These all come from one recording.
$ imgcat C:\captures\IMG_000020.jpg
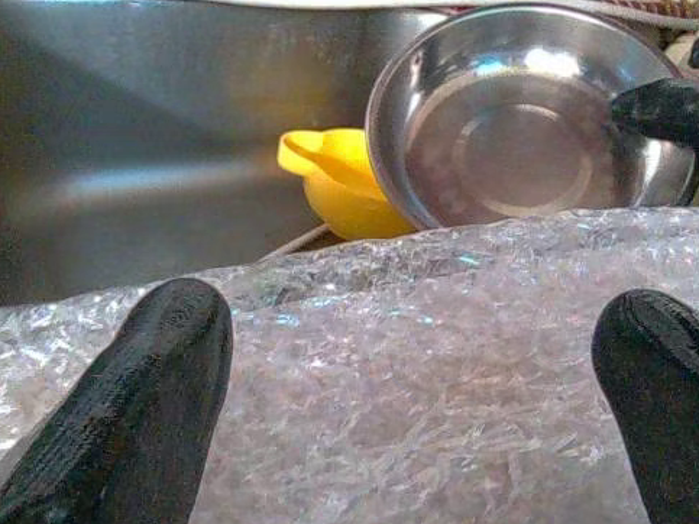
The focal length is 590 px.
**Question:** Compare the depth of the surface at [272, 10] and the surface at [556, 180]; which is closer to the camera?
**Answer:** surface at [556, 180]

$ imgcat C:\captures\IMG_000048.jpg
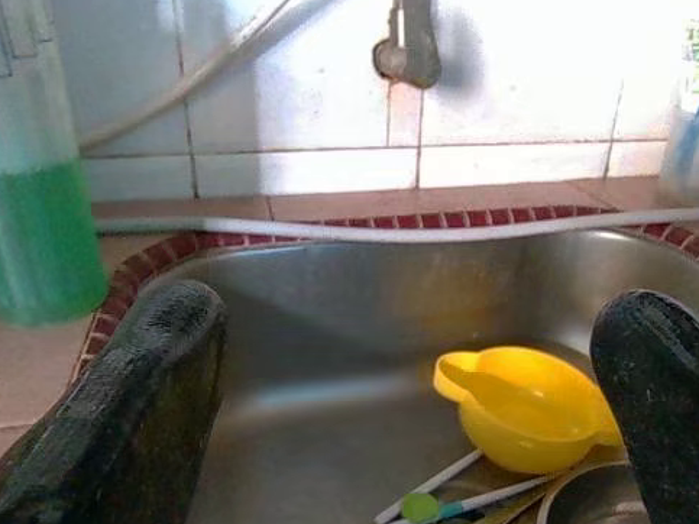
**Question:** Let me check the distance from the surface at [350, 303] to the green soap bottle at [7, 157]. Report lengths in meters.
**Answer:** 0.246

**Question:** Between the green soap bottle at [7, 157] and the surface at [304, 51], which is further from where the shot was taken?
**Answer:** surface at [304, 51]

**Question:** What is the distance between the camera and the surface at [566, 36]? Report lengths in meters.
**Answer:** 0.486

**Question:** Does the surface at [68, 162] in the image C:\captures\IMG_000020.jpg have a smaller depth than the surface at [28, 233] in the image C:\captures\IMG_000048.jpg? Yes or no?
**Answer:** no

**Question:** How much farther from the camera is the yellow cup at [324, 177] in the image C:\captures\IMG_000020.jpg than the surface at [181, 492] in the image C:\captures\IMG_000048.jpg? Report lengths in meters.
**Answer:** 0.314

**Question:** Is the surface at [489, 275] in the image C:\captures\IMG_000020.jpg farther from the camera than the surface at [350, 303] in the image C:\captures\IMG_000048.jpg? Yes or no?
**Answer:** no

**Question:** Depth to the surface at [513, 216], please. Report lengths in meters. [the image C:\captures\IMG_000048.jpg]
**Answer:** 0.455

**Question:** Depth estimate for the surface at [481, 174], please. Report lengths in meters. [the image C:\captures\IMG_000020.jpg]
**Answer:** 0.312

